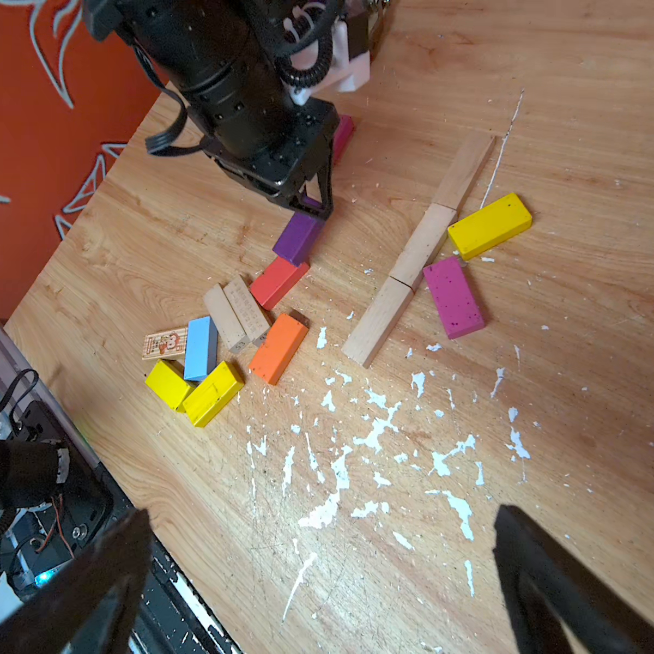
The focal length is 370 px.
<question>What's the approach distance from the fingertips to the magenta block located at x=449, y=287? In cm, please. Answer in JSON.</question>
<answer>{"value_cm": 21.9}</answer>
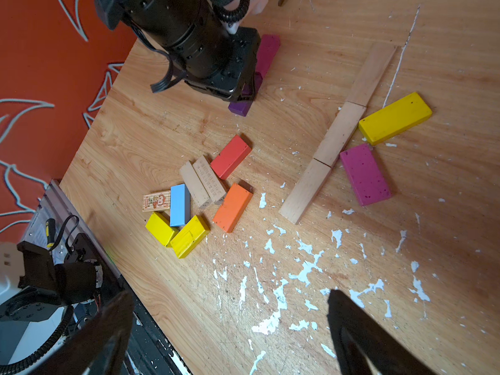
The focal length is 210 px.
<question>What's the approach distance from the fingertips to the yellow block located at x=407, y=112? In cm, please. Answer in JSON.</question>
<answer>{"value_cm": 17.2}</answer>
